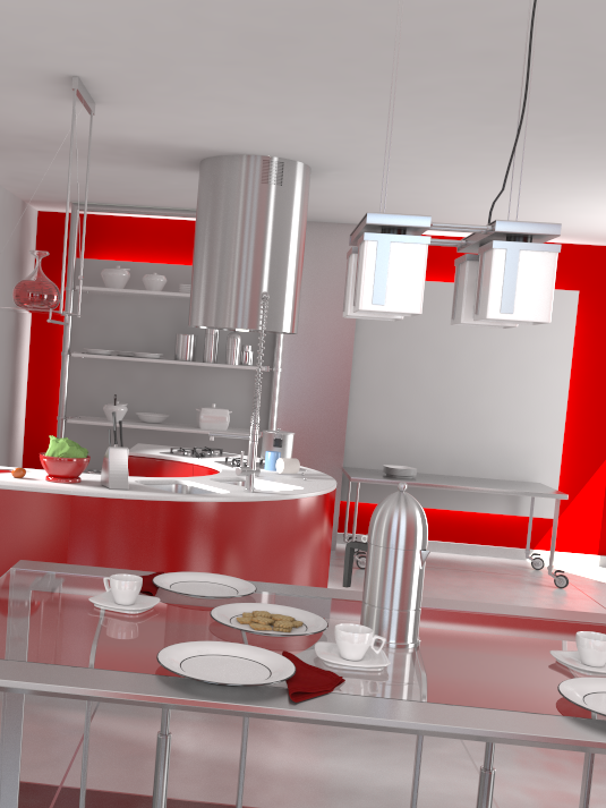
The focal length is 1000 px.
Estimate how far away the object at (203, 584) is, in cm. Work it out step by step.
Opposite edges: (152, 579), (255, 590)
True size ≈ 21.3 cm
Size in the image = √((255 − 152)² + (590 − 579)²) = 104 px
Depth = focal length × true size / size in the image = 1000 × 21.3 / 104 = 204.8 cm
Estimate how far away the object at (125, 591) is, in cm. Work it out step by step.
Opposite edges: (103, 583), (142, 583)
True size ≈ 7.3 cm
Size in the image = 142 − 103 = 39 px
Depth = focal length × true size / size in the image = 1000 × 7.3 / 39 = 187.2 cm
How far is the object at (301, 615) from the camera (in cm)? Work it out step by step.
Opposite edges: (212, 611), (327, 626)
True size ≈ 21.3 cm
Size in the image = √((327 − 212)² + (626 − 611)²) = 116 px
Depth = focal length × true size / size in the image = 1000 × 21.3 / 116 = 183.6 cm
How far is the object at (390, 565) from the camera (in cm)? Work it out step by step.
Opposite edges: (403, 483), (390, 649)
True size ≈ 29.8 cm
Size in the image = √((403 − 390)² + (649 − 483)²) = 167 px
Depth = focal length × true size / size in the image = 1000 × 29.8 / 167 = 178.4 cm
